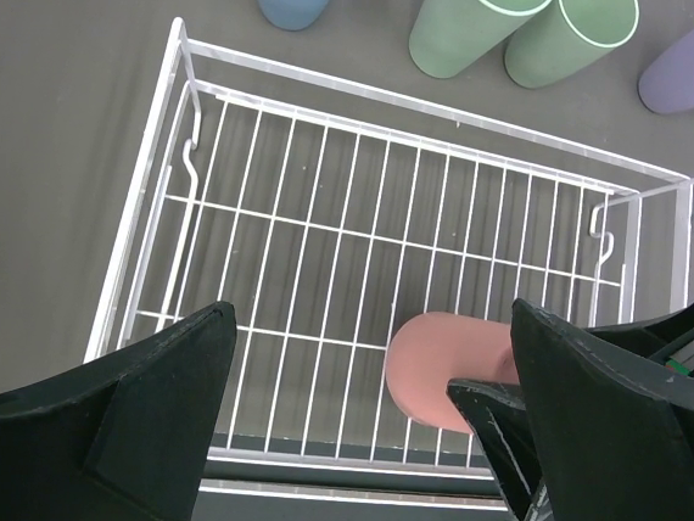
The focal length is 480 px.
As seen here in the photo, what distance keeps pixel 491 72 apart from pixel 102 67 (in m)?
0.35

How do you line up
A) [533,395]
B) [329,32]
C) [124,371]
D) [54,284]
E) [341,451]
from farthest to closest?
[329,32] → [341,451] → [54,284] → [533,395] → [124,371]

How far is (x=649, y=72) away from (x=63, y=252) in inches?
22.84

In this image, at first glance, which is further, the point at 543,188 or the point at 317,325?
the point at 543,188

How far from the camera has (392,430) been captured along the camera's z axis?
0.41 metres

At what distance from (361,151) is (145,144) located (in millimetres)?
210

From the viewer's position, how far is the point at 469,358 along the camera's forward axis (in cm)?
29.1

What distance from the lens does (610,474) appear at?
0.08m

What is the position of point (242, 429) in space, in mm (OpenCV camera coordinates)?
(-82, 133, 382)

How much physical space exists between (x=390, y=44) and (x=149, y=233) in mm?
276

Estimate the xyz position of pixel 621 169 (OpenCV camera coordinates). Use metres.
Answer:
(0.290, -0.096, 0.485)

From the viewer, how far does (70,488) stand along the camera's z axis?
0.07 metres

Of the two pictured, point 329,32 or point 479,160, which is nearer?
point 479,160

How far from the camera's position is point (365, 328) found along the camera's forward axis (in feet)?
1.35

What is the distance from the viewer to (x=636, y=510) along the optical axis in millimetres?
76

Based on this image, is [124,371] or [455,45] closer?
[124,371]

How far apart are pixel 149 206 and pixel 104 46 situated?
0.14 metres

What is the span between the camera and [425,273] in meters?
0.43

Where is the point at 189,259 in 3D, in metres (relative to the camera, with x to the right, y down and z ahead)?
(-0.125, -0.001, 0.383)

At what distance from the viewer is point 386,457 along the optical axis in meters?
0.40

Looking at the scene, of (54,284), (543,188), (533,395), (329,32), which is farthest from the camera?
(543,188)

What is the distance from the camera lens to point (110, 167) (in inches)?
14.95

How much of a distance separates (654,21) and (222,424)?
2.022 feet
